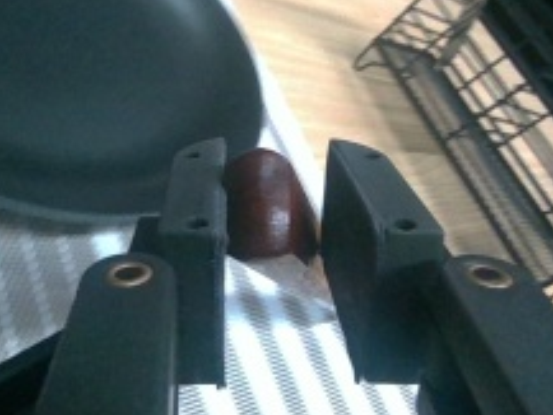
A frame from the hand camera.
closest to lens, the point at (108, 271) or the point at (143, 16) = point at (108, 271)
closest to lens, the point at (192, 276) or the point at (14, 243) = point at (192, 276)
closest to lens, the point at (396, 156) or the point at (477, 31) = point at (396, 156)
viewer distance to the point at (291, 329) (millimetres) = 243
the point at (396, 156) distance from the point at (14, 243) (millimetres) = 273
